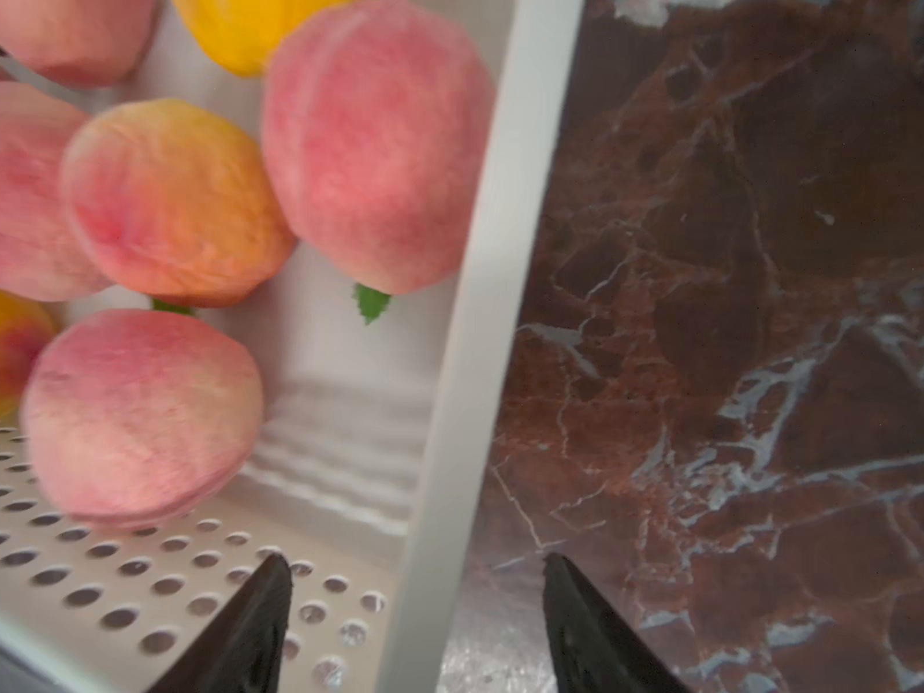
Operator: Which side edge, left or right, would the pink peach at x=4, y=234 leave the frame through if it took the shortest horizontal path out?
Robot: left
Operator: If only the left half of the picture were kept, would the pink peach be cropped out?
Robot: no
